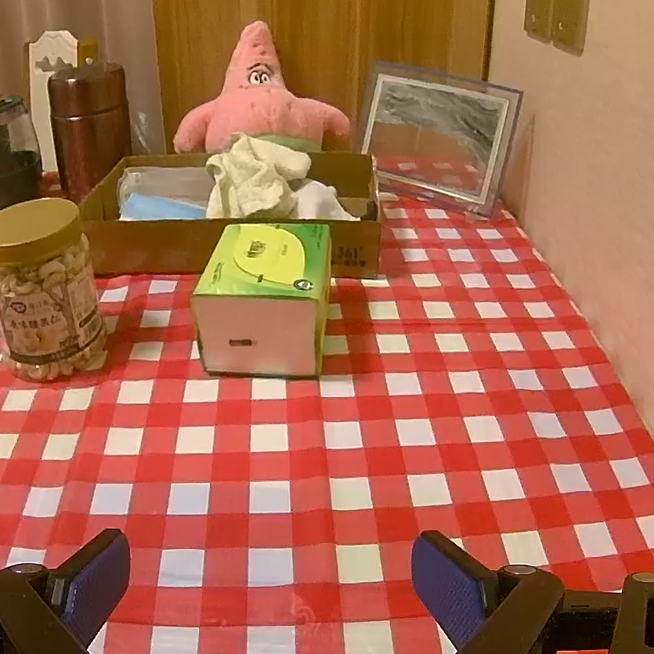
1. Could you tell me whether the box at 261,294 would fit into a gap 0.2 m wide? Answer in JSON.
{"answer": true}
2. Is it the cream terry towel at 257,171 or the box at 261,294 that's closer to the camera? Answer in JSON.
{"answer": "box"}
3. Can you tell how far the pink starfish plushie at 253,103 is from the camera in m? Answer in JSON.
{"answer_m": 0.689}
